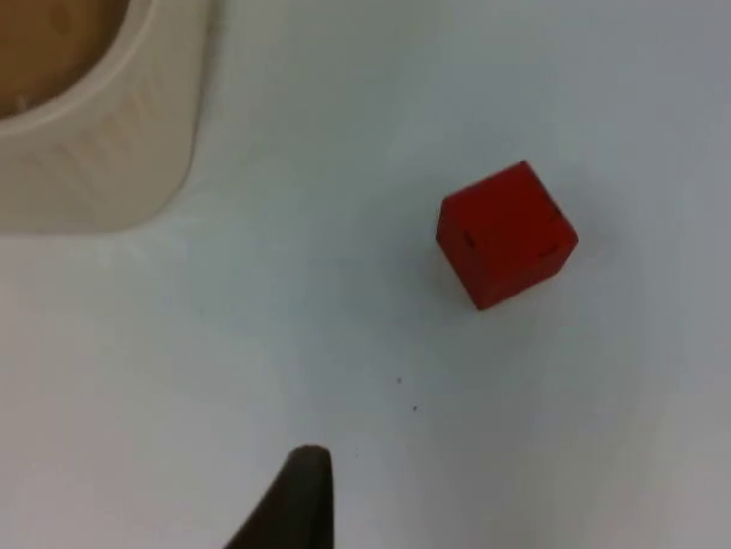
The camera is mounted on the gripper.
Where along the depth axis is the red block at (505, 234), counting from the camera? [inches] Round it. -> 14
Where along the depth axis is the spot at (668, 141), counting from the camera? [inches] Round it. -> 17
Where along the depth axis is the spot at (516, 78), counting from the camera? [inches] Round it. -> 18
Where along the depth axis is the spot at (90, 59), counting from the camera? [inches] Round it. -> 12
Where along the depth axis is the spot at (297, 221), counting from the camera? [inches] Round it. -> 17
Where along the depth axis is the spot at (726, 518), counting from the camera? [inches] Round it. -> 14
